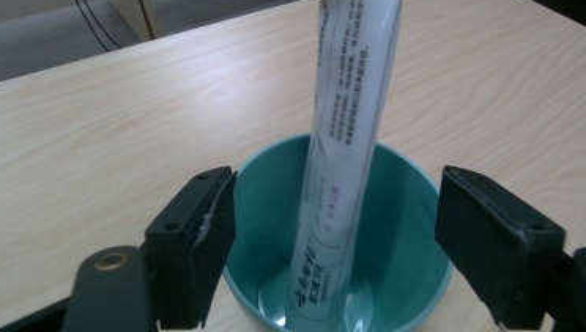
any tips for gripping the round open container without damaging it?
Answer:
Grip the rim gently, keep it upright
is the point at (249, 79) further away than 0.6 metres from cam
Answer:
No
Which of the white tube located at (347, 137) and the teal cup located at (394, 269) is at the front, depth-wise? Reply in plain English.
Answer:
Closer: the white tube
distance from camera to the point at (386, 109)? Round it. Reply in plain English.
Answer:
0.31 metres, roughly.
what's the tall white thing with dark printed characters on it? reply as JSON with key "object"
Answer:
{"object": "printed tube"}
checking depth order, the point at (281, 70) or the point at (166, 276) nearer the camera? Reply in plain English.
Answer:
That would be the point at (166, 276).
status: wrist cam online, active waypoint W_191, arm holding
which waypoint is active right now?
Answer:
W_191
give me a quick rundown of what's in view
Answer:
A teal cup stands on a light wood-grain table with a white printed tube sticking up out of it. Two black gripper fingers are on either side of the cup. Some dark cables and a grey surface show behind the table at the top left.
